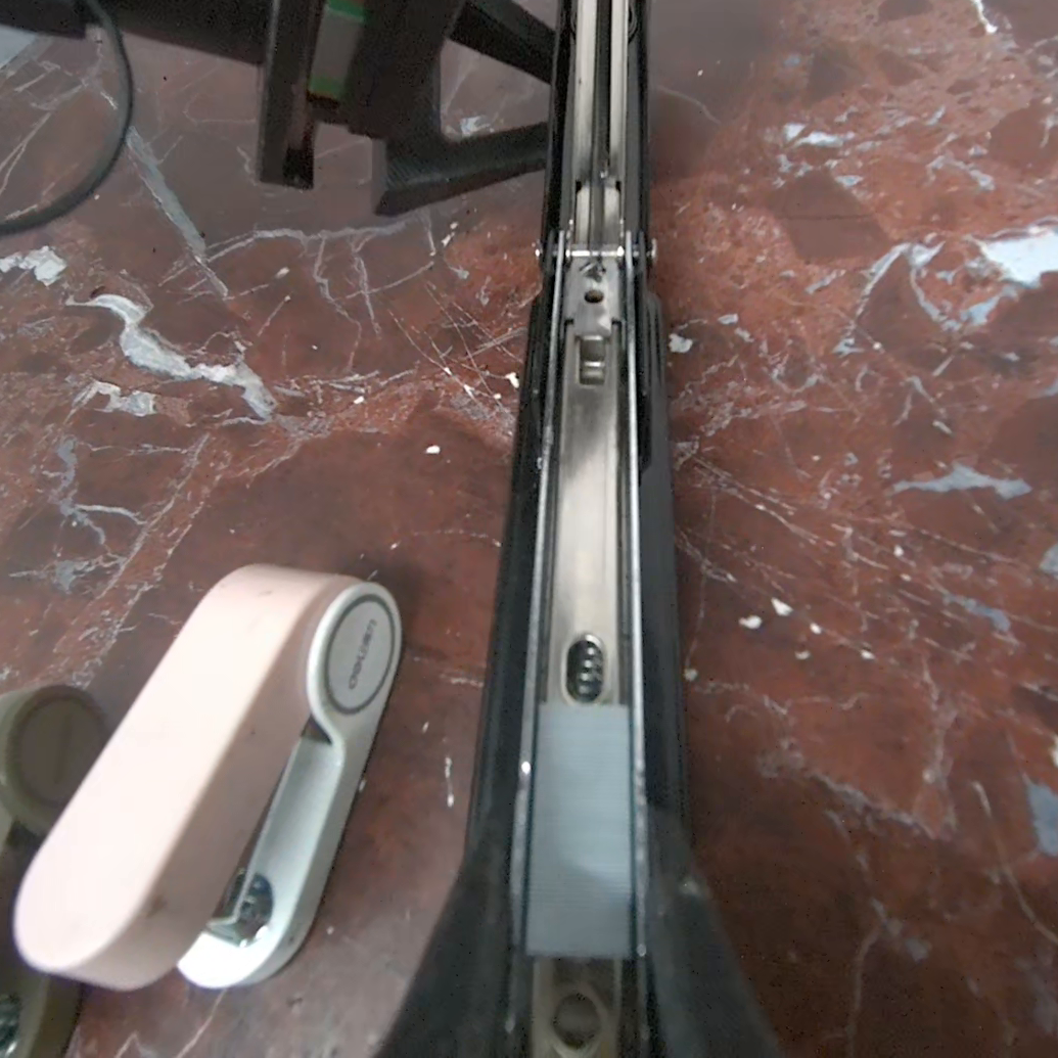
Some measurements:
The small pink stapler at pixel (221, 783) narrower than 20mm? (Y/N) N
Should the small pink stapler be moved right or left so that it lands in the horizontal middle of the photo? Right
